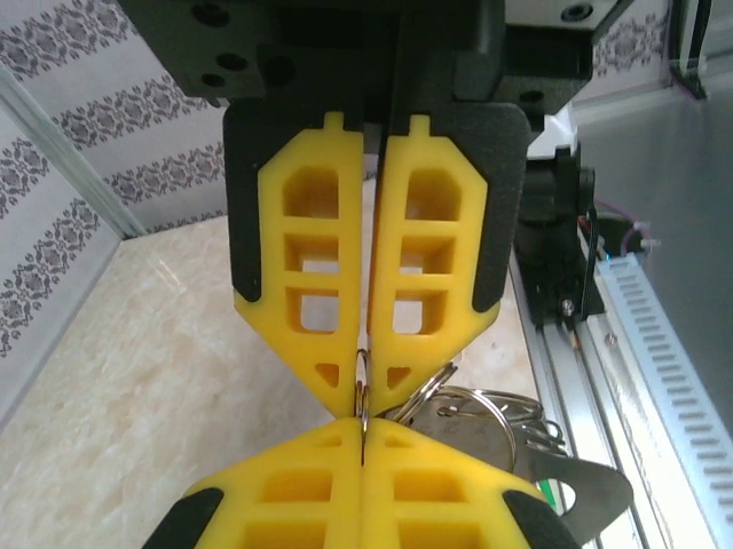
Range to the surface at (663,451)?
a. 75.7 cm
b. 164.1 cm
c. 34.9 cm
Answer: c.
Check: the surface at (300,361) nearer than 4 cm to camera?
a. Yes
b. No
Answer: b.
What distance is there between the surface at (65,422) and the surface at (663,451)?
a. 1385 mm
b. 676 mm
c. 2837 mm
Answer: b.
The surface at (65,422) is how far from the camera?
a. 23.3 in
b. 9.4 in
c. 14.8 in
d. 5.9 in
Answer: a.
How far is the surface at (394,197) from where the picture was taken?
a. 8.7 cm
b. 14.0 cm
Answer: a.
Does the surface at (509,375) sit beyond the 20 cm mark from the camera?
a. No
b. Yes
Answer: b.
